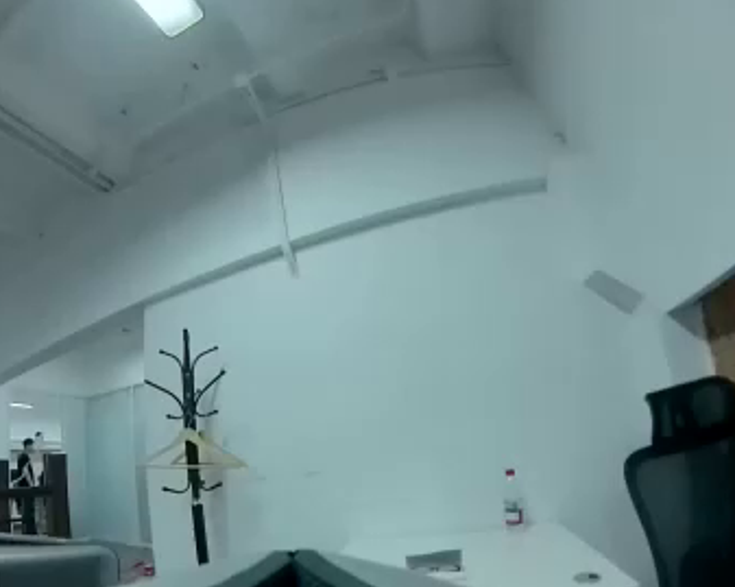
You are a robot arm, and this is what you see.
Looking at this photo, is the point at (258, 199) or the point at (315, 498) farther from where the picture was taken?
the point at (258, 199)
Q: distance between the point at (134, 127) and the point at (199, 241)? (in meters)
1.27 meters
what depth is the point at (123, 112) at
(in meters)
2.02 meters
Need to know how much deeper the point at (134, 127) is than the point at (480, 483). (in meters)
1.00 meters
